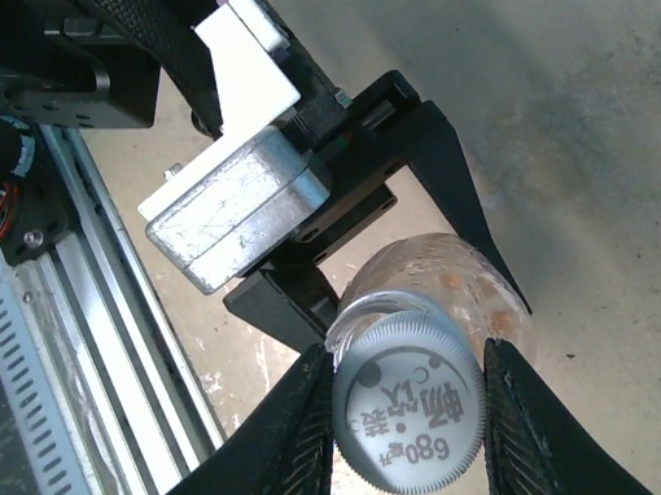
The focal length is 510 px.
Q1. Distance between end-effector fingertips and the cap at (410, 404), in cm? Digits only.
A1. 0.7

